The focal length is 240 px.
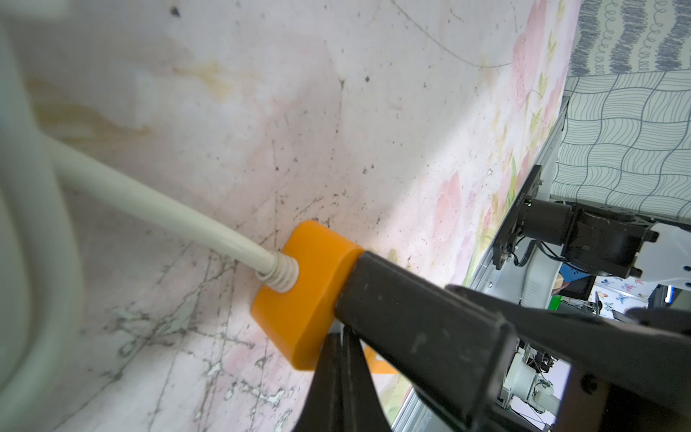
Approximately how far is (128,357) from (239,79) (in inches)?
3.54

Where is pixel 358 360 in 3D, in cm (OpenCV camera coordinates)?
(0.6, 4.5, 7.7)

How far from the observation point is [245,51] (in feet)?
0.252

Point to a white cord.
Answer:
(150, 202)

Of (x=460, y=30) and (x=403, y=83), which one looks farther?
(x=460, y=30)

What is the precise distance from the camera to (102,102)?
59mm

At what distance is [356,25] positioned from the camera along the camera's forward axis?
10.3 centimetres

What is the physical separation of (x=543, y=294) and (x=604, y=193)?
29.4cm

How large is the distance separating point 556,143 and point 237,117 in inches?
28.25

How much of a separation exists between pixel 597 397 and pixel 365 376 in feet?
0.417

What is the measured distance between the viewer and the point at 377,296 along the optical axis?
0.085 metres

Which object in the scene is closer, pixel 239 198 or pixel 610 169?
pixel 239 198

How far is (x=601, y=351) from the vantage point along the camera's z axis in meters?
0.088

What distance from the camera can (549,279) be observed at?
672 millimetres

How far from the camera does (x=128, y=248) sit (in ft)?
0.228

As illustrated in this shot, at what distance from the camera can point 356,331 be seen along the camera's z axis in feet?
0.280

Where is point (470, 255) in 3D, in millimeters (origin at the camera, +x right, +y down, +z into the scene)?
(168, 55, 312)

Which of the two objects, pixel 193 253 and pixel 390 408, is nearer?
pixel 193 253
